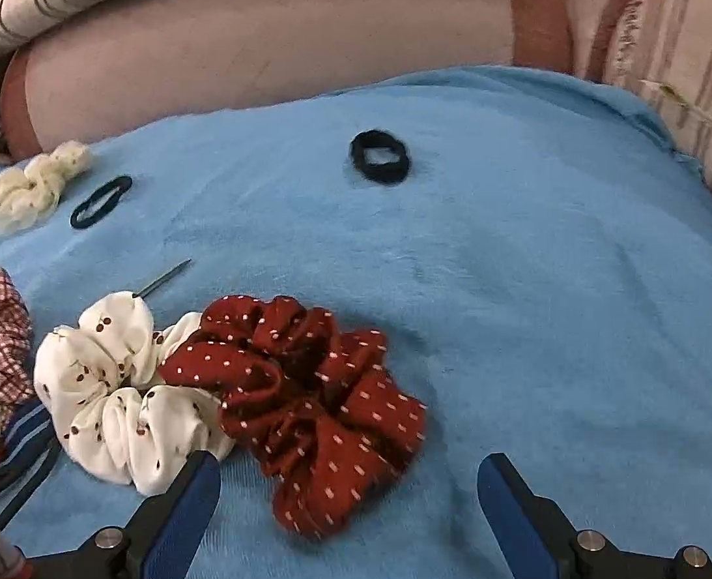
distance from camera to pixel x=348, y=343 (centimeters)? 14.1 centimeters.
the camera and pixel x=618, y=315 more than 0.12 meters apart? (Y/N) Y.
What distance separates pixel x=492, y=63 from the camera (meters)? 0.406 meters.
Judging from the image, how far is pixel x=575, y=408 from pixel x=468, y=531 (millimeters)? 68 millimeters.
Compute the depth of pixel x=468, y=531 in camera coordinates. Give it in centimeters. 11.4 centimeters.
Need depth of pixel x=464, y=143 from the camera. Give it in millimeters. 289 millimeters.
